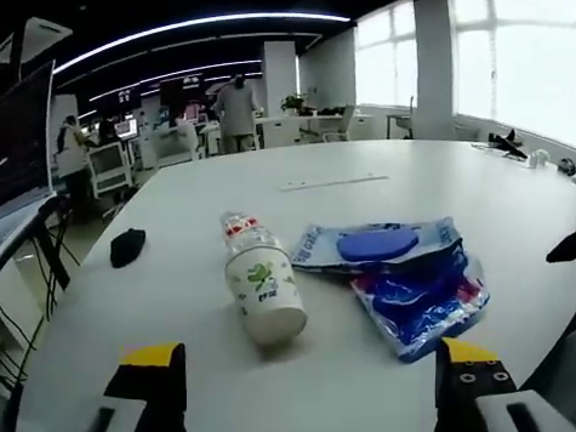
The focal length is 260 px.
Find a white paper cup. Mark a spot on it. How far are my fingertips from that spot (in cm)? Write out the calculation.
Where the fingertips would meet: at (305, 331), depth ≈ 12.4 cm
White paper cup: at (258, 276), depth ≈ 22.3 cm
Forward = object depth − fingertip depth = 22.3 − 12.4 = 9.9 cm
Right of the fingertips ≈ -4.4 cm
Down from the fingertips ≈ -1.1 cm
Total distance = √(forward² + right² + down²) = √(9.9² + (-4.4)² + (-1.1)²) = 10.9 cm
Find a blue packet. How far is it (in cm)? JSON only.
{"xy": [420, 303], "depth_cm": 22.5}
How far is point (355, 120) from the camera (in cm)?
331.5
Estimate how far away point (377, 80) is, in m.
3.704
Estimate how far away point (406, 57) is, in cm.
289.9
